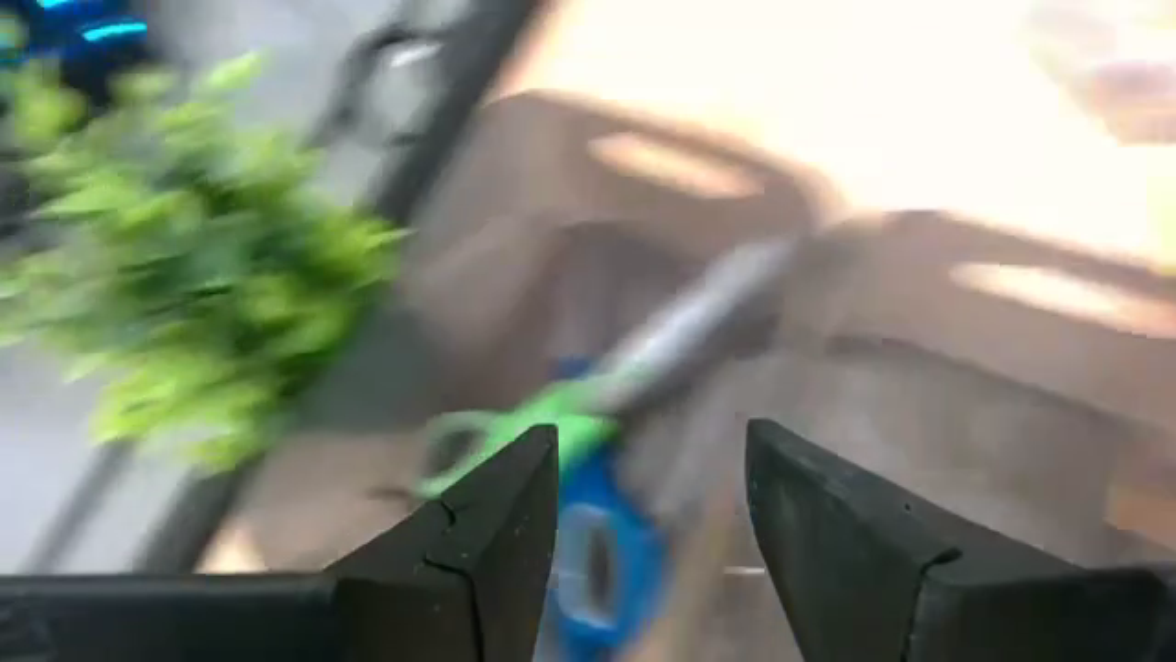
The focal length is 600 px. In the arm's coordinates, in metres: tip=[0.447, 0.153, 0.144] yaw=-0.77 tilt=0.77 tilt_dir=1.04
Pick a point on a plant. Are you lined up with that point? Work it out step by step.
Plant: at (168, 276)
Where the gripper would land, going straight down: (699, 516)
Offset right in the image ~ -0.138 m
Offset up in the image ~ 0.056 m
Image right, in the arm's axes = (cos(yaw), sin(yaw)) = (cos(-0.77), sin(-0.77)) = (0.718, -0.696)
Image up, in the arm's axes = (-sin(yaw), cos(yaw)) = (0.696, 0.718)
Move = offset right * image right + offset up * image up = -0.138 * (0.718, -0.696) + 0.056 * (0.696, 0.718) = (-0.060, 0.136) m
Goal = tip + move = (0.447, 0.153) + (-0.060, 0.136) = (0.387, 0.289) m
Distance to move = sqrt((-0.060)**2 + 0.136**2) = 0.149 m
Lined up (within 0.02 m)? 0.149 >= 0.02, so no
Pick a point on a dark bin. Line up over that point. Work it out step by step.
Dark bin: at (849, 401)
Where the gripper would land, going straight down: (699, 516)
Offset right in the image ~ 0.061 m
Offset up in the image ~ 0.041 m
Image right, in the arm's axes = (cos(yaw), sin(yaw)) = (cos(-0.77), sin(-0.77)) = (0.718, -0.696)
Image up, in the arm's axes = (-sin(yaw), cos(yaw)) = (0.696, 0.718)
Move = offset right * image right + offset up * image up = 0.061 * (0.718, -0.696) + 0.041 * (0.696, 0.718) = (0.072, -0.013) m
Goal = tip + move = (0.447, 0.153) + (0.072, -0.013) = (0.519, 0.140) m
Distance to move = sqrt(0.072**2 + (-0.013)**2) = 0.073 m
Lined up before moving (within 0.02 m)? 0.073 >= 0.02, so no
